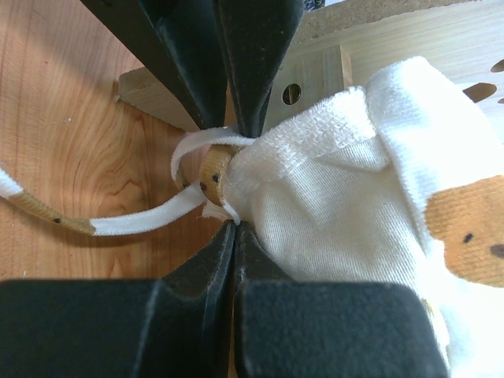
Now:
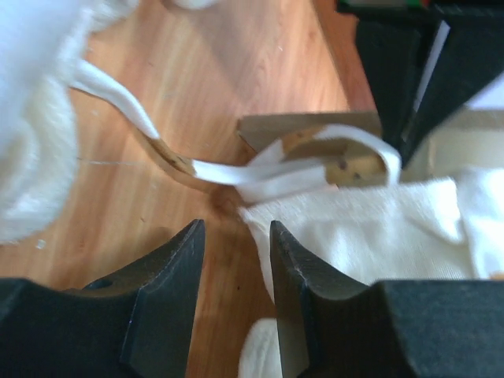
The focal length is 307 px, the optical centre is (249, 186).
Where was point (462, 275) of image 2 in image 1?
[392, 205]
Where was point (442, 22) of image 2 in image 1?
out of view
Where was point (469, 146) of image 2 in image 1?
[381, 46]
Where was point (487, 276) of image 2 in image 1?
[421, 199]
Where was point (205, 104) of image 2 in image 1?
[48, 68]
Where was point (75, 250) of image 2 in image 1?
out of view
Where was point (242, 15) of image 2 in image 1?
out of view
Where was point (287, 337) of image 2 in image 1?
on the gripper
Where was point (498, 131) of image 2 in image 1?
[407, 15]
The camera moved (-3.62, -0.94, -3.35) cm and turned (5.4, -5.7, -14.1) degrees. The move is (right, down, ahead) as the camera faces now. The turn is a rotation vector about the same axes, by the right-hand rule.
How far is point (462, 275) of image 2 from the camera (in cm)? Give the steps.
In image 1: (392, 205)
Lens distortion: small
With the camera's turn undone = (392, 205) rotated by (-5.4, 5.7, 14.1) degrees = (420, 277)
Shift in x = 420 - 462 = -42 px
Pixels from centre = 420 - 249 = 171 px
Depth = (focal length * move right - pixels from centre * move ahead) / shift = (307 * (-3.62) - 171 * (-3.35)) / (-42) = (-1111.34 - (-572.85)) / (-42) = -538.49 / (-42) = 12.8 cm
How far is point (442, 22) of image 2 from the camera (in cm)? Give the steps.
In image 1: out of view, so can't triangulate
Depth: about 9.5 cm
